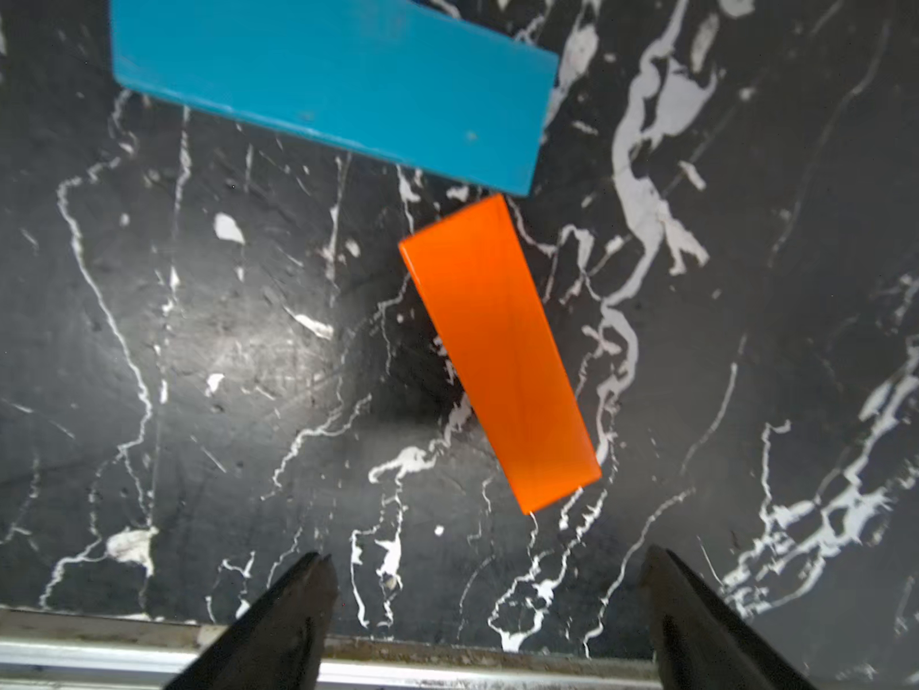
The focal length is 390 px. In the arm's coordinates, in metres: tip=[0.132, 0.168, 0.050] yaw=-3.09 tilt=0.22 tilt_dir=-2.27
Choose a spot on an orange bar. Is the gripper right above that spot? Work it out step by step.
Orange bar: pixel (463, 257)
Going straight down, the gripper lands at: (478, 468)
Offset right in the picture ≈ -0.005 m
Offset up in the picture ≈ 0.068 m
Picture right, in the arm's axes = (cos(yaw), sin(yaw)) = (cos(-3.09), sin(-3.09)) = (-0.999, -0.052)
Picture up, in the arm's axes = (-sin(yaw), cos(yaw)) = (0.052, -0.999)
Move = offset right · picture right + offset up · picture up = -0.005 · (-0.999, -0.052) + 0.068 · (0.052, -0.999) = (0.009, -0.068) m
Target = tip + move = (0.132, 0.168) + (0.009, -0.068) = (0.141, 0.100) m
Length of the move = √(0.009² + (-0.068)²) = 0.069 m
Lined up (within 0.02 m)? 0.069 ≥ 0.02, so no
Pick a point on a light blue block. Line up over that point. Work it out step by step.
Light blue block: pixel (378, 77)
Going straight down, the gripper lands at: (478, 468)
Offset right in the picture ≈ -0.023 m
Offset up in the picture ≈ 0.104 m
Picture right, in the arm's axes = (cos(yaw), sin(yaw)) = (cos(-3.09), sin(-3.09)) = (-0.999, -0.052)
Picture up, in the arm's axes = (-sin(yaw), cos(yaw)) = (0.052, -0.999)
Move = offset right · picture right + offset up · picture up = -0.023 · (-0.999, -0.052) + 0.104 · (0.052, -0.999) = (0.028, -0.103) m
Target = tip + move = (0.132, 0.168) + (0.028, -0.103) = (0.160, 0.065) m
Length of the move = √(0.028² + (-0.103)²) = 0.107 m
Lined up to begin with (within 0.02 m)? 0.107 ≥ 0.02, so no
